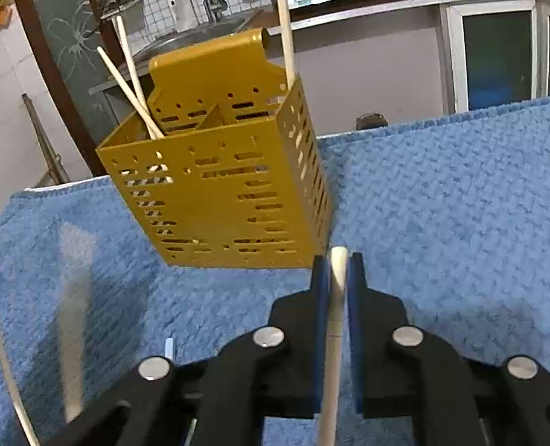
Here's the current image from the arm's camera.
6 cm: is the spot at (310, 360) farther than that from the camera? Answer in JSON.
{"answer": true}
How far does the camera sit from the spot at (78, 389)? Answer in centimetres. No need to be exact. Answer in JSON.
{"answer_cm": 26}
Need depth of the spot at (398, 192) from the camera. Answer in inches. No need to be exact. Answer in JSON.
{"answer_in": 13}
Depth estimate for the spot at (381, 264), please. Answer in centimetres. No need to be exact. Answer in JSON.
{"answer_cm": 27}
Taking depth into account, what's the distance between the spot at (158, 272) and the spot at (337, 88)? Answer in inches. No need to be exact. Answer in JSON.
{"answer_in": 39}
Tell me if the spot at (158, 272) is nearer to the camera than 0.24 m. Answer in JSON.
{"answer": false}
